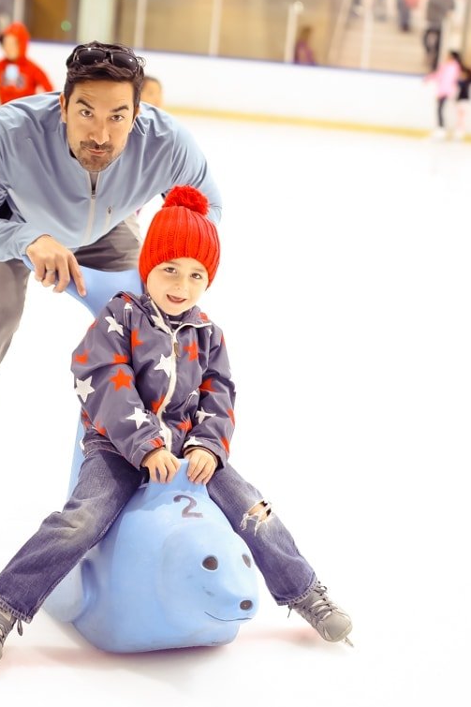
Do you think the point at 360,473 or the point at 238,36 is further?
the point at 238,36

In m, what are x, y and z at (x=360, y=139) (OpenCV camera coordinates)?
(1.47, -2.53, 15.57)

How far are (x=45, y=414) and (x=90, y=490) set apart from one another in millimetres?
1503

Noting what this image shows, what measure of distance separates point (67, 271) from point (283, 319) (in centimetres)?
310

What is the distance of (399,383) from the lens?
4287 mm

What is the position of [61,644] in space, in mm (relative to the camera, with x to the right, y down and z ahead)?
(-285, 476, 2131)

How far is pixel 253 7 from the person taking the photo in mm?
19476

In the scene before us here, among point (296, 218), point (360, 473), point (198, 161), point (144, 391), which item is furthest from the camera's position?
point (296, 218)

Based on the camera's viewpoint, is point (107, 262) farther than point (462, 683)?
Yes

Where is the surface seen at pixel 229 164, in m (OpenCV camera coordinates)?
(-0.05, -1.56, 10.84)

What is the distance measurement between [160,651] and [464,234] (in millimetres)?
6203

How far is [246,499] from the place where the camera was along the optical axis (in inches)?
84.6

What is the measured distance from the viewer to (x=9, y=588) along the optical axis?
79.1 inches

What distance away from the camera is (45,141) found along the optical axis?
2.42 meters

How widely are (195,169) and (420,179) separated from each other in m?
8.90

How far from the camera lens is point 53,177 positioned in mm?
2440

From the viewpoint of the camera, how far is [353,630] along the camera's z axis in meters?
2.33

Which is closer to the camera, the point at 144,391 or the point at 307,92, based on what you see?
the point at 144,391

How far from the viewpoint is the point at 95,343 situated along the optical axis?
6.99 ft

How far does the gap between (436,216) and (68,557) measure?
23.4 ft

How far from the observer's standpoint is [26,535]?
262cm

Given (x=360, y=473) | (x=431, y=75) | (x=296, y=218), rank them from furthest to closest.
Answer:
(x=431, y=75)
(x=296, y=218)
(x=360, y=473)

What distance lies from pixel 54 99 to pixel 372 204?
6.76m
